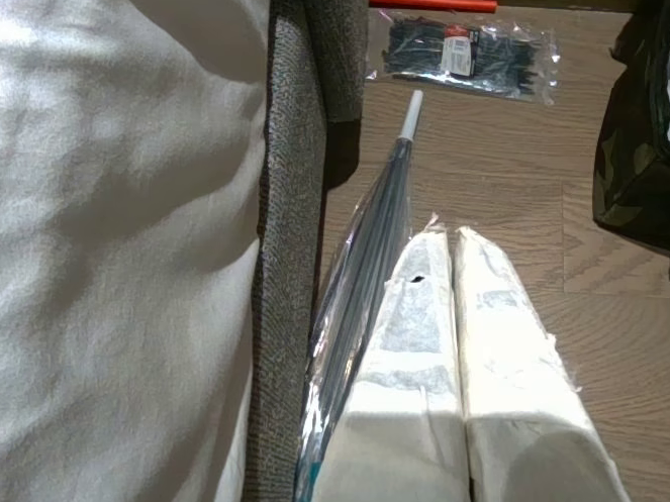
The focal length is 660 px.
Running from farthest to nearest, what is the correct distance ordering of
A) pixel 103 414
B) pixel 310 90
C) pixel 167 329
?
pixel 310 90 → pixel 167 329 → pixel 103 414

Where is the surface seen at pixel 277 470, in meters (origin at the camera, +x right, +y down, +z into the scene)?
(-0.037, 0.141, 0.423)

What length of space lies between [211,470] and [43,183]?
0.489 feet

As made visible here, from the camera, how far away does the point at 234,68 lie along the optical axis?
0.329 meters

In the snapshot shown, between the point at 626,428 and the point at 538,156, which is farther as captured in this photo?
the point at 538,156

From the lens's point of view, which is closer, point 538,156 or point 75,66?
point 75,66

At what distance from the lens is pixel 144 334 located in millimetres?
231

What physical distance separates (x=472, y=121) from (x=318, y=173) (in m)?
0.264

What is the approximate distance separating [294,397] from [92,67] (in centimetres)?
34.4

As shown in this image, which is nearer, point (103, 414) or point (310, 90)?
point (103, 414)

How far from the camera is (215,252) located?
0.303 metres

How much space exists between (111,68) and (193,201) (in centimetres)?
7.6

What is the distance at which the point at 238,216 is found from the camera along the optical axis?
327 mm

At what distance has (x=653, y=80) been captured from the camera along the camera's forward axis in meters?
0.605

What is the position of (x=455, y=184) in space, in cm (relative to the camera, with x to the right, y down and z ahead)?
(13.6, -7.4, 74.9)

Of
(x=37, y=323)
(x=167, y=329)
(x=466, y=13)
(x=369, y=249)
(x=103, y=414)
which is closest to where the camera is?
(x=37, y=323)

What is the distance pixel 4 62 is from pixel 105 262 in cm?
6.5

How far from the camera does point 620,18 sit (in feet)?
2.629

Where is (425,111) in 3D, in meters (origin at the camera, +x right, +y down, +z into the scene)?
(0.107, -0.162, 0.782)

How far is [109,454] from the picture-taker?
0.643 feet

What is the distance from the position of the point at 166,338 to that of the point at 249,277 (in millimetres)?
102

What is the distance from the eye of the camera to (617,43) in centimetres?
78.9

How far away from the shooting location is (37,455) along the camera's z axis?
0.170 meters
